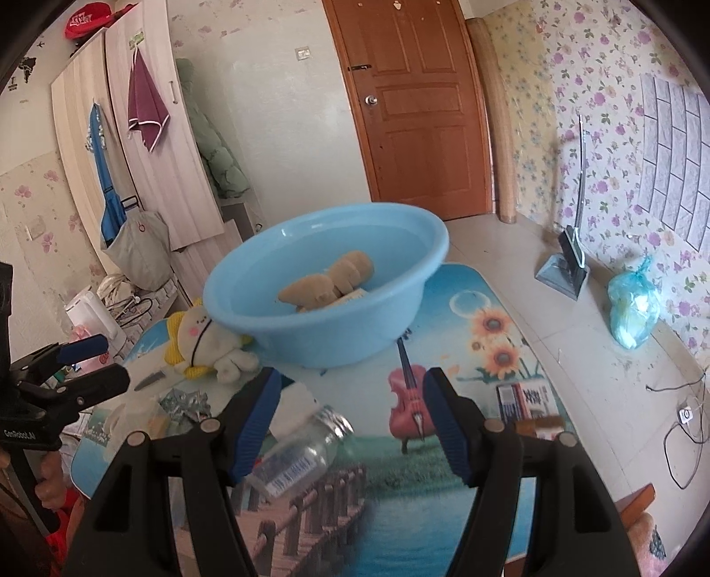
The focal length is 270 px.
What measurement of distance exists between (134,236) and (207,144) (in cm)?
57.3

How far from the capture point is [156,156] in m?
0.703

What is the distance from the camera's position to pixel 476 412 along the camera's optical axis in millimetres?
78

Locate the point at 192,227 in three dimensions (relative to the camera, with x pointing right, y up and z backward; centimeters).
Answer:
(-61.0, 27.7, -89.1)

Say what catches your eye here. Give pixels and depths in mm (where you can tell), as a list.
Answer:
- clear bottle [302,451]
- table [416,476]: 154 mm

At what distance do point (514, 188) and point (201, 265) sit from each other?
188.2 centimetres

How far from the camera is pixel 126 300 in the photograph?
2.647 feet

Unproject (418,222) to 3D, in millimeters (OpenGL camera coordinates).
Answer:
(75, 86, -291)

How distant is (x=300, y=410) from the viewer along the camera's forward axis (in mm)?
193

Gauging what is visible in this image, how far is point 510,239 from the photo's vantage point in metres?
1.419

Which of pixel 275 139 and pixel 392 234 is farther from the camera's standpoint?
pixel 275 139

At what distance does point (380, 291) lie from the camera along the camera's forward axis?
0.571 feet

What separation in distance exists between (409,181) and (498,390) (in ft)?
5.474

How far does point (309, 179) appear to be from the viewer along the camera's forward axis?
1.521 meters

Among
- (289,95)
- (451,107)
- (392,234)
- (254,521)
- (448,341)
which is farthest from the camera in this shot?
(451,107)

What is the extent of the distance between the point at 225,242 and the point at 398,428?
3.593ft

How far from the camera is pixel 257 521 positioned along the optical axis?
139mm

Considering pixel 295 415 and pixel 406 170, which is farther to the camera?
pixel 406 170
